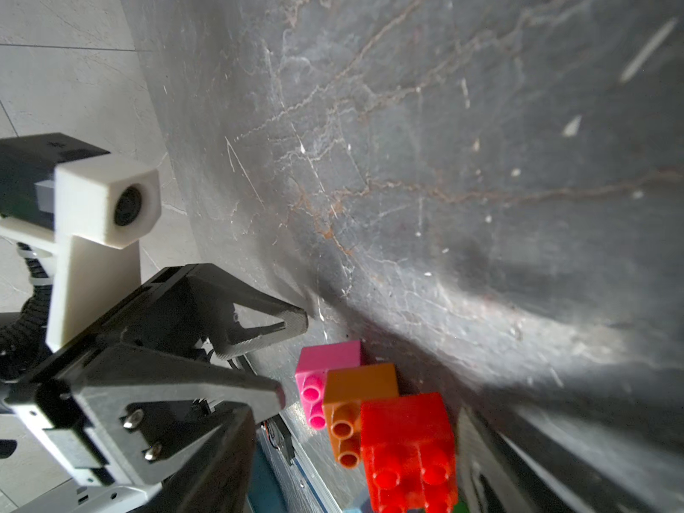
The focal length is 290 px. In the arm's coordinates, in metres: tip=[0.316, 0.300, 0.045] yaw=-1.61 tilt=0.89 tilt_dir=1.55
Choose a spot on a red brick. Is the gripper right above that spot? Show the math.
Red brick: pixel (408, 443)
Where the gripper would land: (428, 368)
Gap right in the image ≈ 0.011 m, after correcting for the viewing angle (in raw pixels, the point is left of the landing spot)
Gap up in the image ≈ -0.011 m
Image right, in the arm's axes = (cos(yaw), sin(yaw)) = (cos(-1.61), sin(-1.61)) = (-0.039, -0.999)
Image up, in the arm's axes = (-sin(yaw), cos(yaw)) = (0.999, -0.039)
Move = gap right × image right + gap up × image up = 0.011 × (-0.039, -0.999) + (-0.011) × (0.999, -0.039) = (-0.011, -0.011) m
Goal = tip + move = (0.316, 0.300) + (-0.011, -0.011) = (0.305, 0.289) m
Length of the move = √((-0.011)² + (-0.011)²) = 0.016 m
Lined up (within 0.02 m)? 0.016 < 0.02, so yes
